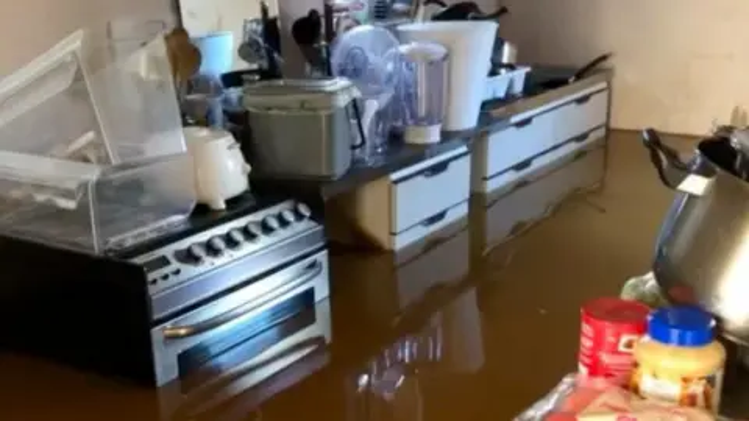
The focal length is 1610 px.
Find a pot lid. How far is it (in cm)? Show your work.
Position in the image: (300, 94)
Edge pixels: (244, 95), (358, 92)
Size in pixels = sqrt((358 - 244)^2 + (95 - 92)^2) = 114 px
Actual size ≈ 23.0 cm
Distance from the camera = focal length * actual size / size in pixels = 1610 * 23.0 / 114 = 324.8 cm
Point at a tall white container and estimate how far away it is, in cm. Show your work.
Position in the image: (461, 64)
Edge pixels: (450, 22), (473, 127)
Size in pixels = sqrt((473 - 450)^2 + (127 - 22)^2) = 107 px
Actual size ≈ 24.7 cm
Distance from the camera = focal length * actual size / size in pixels = 1610 * 24.7 / 107 = 371.7 cm
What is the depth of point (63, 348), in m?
2.95
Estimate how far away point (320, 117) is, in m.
3.24
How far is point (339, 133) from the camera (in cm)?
328.4
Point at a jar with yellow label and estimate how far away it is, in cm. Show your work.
Position in the image: (681, 359)
Edge pixels: (671, 307), (687, 406)
Size in pixels = sqrt((687 - 671)^2 + (406 - 307)^2) = 100 px
Actual size ≈ 14.1 cm
Distance from the camera = focal length * actual size / size in pixels = 1610 * 14.1 / 100 = 227.0 cm
